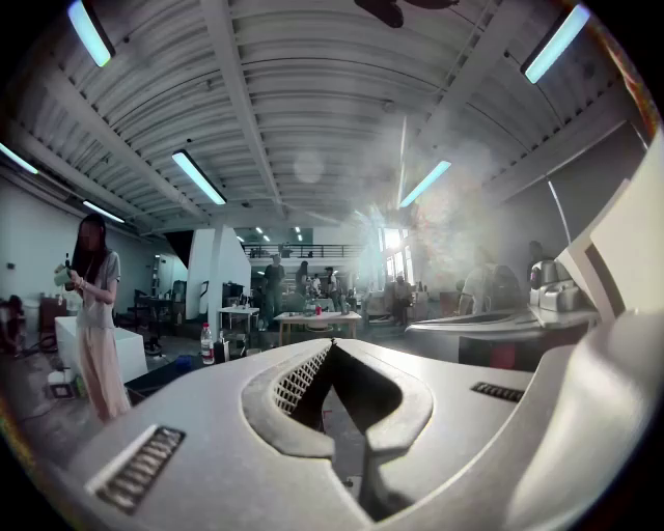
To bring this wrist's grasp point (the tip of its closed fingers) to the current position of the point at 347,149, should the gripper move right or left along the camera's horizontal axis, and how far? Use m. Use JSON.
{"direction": "right", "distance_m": 0.207}

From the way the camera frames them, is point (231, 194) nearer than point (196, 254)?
Yes

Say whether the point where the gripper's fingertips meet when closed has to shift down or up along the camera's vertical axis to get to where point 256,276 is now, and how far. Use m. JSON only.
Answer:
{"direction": "down", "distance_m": 0.332}

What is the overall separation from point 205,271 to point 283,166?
12.328 feet

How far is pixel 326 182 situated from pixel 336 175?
0.794ft

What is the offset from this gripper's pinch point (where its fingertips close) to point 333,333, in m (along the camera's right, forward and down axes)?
(0.028, 3.397, 1.567)

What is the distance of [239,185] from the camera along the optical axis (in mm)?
2495

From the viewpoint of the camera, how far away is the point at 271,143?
5.747 ft

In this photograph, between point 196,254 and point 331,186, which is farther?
point 196,254

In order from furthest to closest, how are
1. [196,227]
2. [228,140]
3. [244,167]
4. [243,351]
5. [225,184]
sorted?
[196,227]
[225,184]
[244,167]
[228,140]
[243,351]

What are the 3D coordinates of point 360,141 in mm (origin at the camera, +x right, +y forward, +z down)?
(388, 1804, -1675)

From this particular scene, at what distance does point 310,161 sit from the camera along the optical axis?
7.055 feet

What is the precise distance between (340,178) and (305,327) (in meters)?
3.33

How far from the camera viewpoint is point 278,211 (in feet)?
10.42

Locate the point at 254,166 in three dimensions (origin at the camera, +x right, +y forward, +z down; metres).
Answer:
(-1.225, 2.115, -1.559)

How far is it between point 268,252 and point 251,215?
4.714 feet

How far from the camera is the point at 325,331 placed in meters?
3.54

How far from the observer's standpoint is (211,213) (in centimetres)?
334.6

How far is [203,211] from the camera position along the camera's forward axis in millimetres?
3167

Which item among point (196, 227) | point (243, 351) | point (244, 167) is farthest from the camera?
point (196, 227)

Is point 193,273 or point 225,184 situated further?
point 193,273

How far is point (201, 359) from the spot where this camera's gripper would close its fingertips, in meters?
1.20

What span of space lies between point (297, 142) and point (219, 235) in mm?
2988

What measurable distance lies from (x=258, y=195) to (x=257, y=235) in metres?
2.12

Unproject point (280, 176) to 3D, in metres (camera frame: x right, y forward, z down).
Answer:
(-0.888, 2.449, -1.520)

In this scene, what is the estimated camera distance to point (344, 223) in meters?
3.97

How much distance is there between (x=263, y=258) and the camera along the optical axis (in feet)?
15.40
